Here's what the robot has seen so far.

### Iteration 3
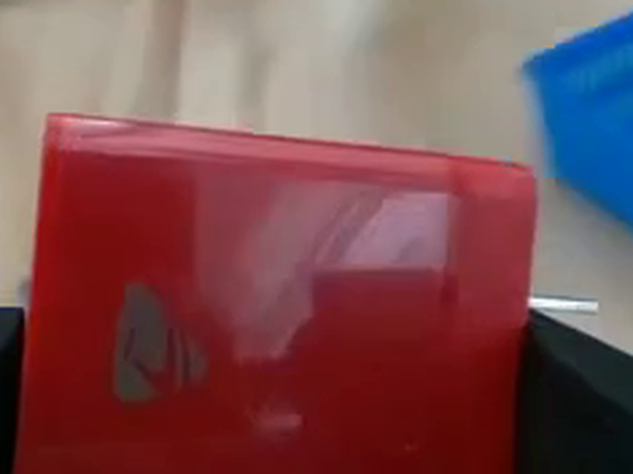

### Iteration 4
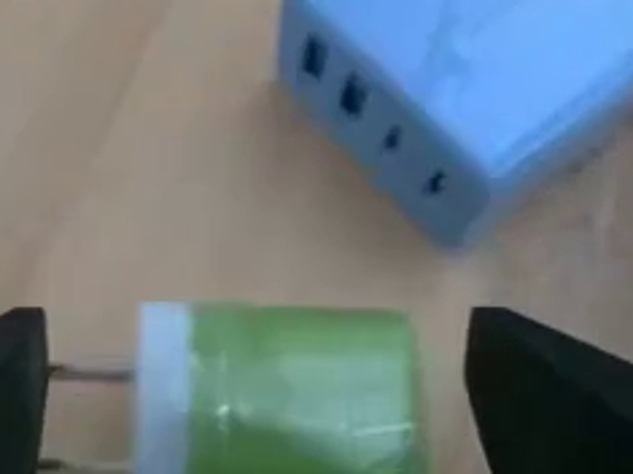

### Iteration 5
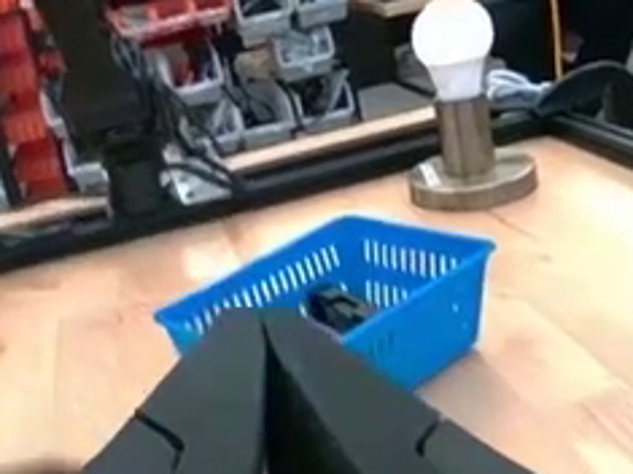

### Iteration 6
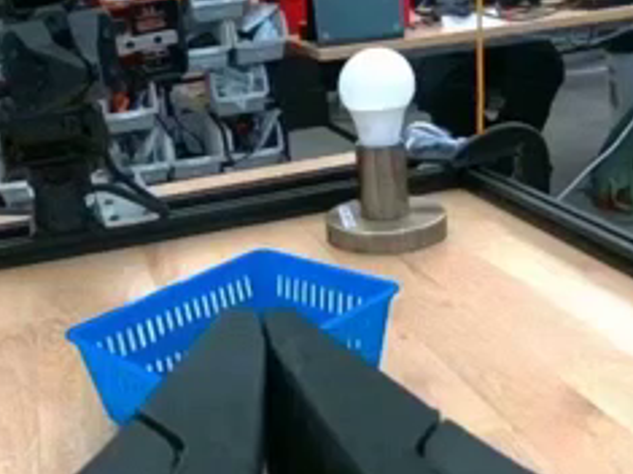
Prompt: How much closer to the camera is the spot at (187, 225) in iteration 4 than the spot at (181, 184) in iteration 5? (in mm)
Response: 616

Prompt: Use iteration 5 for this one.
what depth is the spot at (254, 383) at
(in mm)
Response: 82

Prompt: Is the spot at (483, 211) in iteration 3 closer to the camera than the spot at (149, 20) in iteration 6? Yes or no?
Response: Yes.

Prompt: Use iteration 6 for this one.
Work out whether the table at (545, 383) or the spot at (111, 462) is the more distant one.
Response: table at (545, 383)

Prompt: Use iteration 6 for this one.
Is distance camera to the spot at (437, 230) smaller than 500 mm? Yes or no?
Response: No.

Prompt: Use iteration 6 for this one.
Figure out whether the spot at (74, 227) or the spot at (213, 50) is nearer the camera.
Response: spot at (74, 227)

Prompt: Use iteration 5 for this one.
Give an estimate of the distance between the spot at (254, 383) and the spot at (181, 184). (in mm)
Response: 688

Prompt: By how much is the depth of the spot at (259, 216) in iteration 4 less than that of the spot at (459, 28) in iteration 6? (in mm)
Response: 2161

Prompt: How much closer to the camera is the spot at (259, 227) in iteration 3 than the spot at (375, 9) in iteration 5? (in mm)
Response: 2080

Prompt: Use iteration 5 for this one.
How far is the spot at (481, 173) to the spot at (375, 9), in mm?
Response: 1571

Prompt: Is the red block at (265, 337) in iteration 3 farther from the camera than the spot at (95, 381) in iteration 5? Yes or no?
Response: No.

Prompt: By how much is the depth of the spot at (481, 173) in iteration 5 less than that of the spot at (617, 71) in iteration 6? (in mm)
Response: 2455

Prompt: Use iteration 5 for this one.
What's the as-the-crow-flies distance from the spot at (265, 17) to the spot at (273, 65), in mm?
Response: 130

